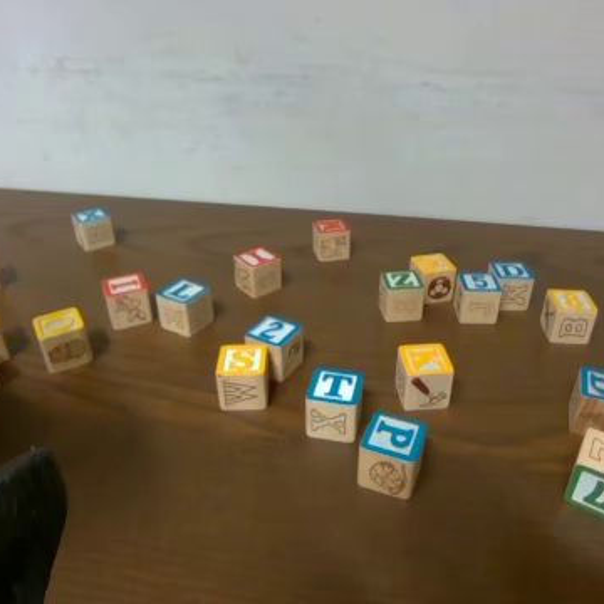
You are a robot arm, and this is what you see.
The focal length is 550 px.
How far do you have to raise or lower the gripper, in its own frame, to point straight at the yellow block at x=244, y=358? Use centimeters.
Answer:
Down 10.6 centimeters.
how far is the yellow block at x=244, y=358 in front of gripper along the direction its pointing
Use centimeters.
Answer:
Roughly 22.7 centimeters.
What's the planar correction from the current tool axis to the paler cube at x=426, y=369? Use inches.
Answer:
Right 2.2 inches; down 4.3 inches.
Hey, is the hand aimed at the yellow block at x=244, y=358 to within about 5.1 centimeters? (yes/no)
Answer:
No.
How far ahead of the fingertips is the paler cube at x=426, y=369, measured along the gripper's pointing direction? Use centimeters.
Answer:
Roughly 22.1 centimeters.
